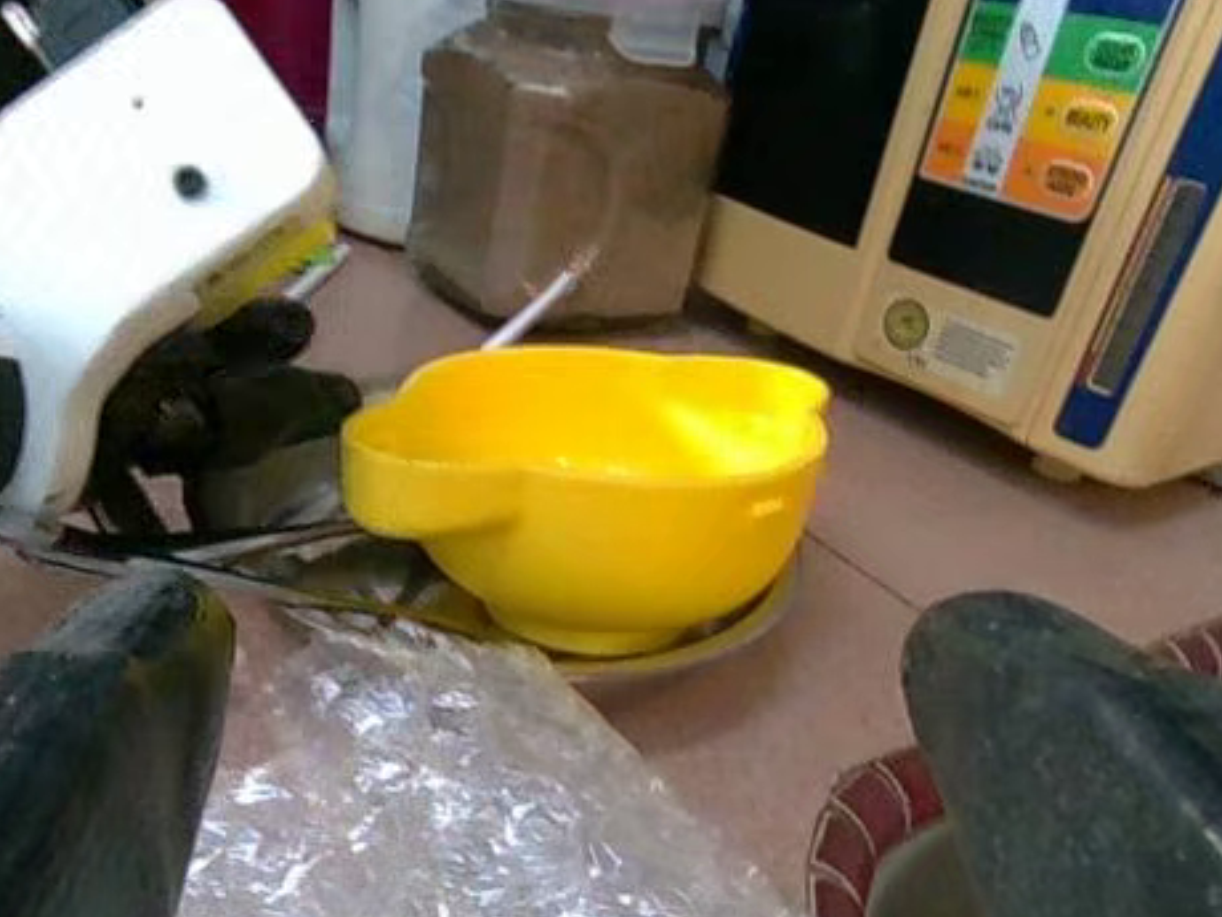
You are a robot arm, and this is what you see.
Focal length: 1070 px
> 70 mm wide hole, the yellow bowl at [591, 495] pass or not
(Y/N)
N
